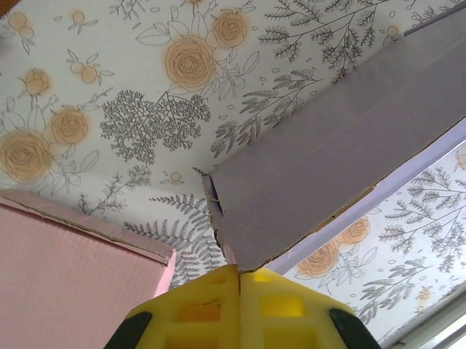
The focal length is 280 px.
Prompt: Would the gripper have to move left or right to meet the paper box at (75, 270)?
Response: left

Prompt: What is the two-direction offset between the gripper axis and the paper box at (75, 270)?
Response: left: 4.5 inches and down: 3.0 inches

